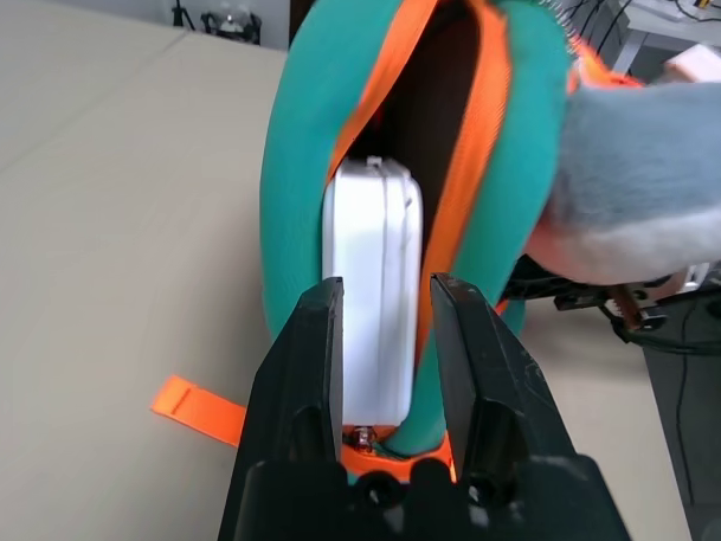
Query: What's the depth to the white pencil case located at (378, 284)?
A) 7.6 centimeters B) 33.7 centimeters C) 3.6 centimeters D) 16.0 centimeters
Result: D
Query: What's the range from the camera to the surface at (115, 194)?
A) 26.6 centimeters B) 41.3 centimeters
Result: B
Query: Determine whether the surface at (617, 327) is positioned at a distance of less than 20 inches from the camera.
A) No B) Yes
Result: B
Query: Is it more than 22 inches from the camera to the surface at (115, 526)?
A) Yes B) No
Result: B
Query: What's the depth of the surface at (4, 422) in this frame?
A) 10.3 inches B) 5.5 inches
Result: A
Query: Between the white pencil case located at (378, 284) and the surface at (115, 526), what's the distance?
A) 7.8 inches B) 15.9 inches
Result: A
